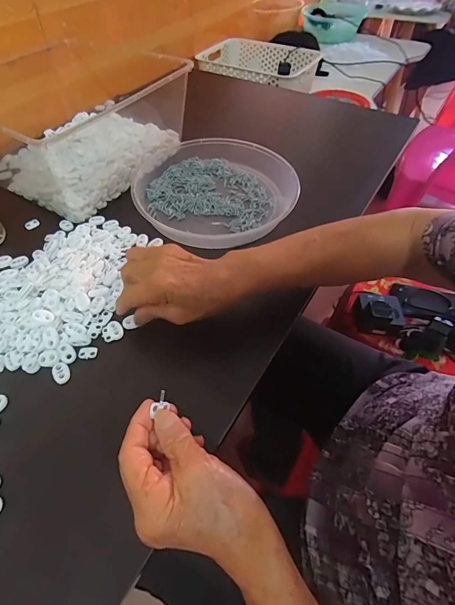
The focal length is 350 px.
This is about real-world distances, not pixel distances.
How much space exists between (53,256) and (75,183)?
116 mm

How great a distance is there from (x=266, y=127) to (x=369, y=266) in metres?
0.61

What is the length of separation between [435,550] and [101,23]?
36.88 inches

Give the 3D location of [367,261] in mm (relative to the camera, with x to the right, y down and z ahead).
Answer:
(137, -45, 358)

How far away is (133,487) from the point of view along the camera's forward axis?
0.24 metres

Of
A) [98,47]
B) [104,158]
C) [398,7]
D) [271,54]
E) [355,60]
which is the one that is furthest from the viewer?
[398,7]

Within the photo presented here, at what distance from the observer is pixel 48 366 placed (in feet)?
1.12

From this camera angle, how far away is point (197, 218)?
1.587 feet

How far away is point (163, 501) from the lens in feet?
0.76

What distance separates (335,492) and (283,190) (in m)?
0.38

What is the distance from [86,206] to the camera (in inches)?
18.07

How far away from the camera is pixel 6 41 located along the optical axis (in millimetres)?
491

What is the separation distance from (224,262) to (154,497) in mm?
197

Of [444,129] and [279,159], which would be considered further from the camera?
[444,129]

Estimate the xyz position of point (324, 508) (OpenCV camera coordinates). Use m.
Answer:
(0.096, 0.206, 0.406)

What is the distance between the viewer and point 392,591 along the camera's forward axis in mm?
303

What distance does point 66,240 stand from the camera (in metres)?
0.43

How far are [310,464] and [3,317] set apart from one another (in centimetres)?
46.0

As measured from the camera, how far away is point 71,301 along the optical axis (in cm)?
37.0

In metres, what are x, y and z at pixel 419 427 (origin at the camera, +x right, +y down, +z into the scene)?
(0.167, 0.104, 0.344)

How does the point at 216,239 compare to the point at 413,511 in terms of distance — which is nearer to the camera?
the point at 413,511

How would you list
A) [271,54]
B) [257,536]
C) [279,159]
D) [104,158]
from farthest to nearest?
[271,54] → [279,159] → [104,158] → [257,536]

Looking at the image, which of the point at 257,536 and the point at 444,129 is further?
the point at 444,129
